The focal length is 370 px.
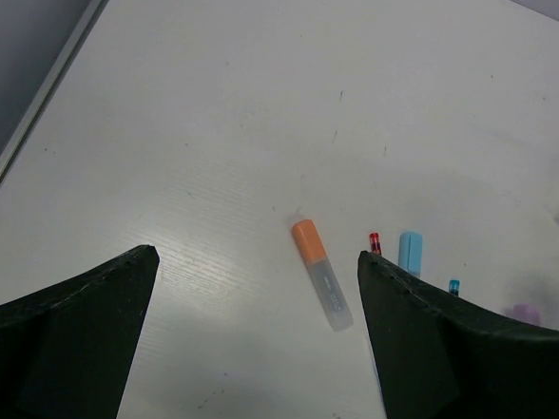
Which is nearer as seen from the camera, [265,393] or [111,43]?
[265,393]

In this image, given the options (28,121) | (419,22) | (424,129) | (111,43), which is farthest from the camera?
(419,22)

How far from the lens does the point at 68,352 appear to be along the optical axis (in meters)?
0.09

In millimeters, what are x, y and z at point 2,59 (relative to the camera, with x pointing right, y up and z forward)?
(-287, 156, 378)

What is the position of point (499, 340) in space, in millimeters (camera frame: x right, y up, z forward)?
(35, -21, 60)

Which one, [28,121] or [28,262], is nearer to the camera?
[28,262]

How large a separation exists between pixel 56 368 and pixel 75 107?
376 mm

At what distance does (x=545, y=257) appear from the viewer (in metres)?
0.45

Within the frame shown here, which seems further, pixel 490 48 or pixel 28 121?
pixel 490 48

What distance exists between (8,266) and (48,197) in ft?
0.24

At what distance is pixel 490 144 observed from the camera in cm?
47.8

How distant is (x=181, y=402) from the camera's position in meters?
0.34

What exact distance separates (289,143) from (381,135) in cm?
11.5

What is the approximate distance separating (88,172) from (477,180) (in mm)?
445

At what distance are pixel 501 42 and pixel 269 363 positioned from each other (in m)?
0.53

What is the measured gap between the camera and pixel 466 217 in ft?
1.46

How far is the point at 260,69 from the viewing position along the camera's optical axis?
17.36 inches

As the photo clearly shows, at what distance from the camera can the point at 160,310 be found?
354mm

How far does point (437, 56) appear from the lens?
0.50 meters

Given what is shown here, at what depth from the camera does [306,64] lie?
45.5 centimetres

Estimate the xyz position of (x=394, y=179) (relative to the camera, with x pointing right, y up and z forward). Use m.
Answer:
(0.133, 0.035, 0.439)

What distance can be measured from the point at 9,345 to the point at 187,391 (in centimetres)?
31.4

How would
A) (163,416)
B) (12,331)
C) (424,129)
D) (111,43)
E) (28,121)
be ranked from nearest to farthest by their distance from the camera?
(12,331)
(163,416)
(28,121)
(111,43)
(424,129)
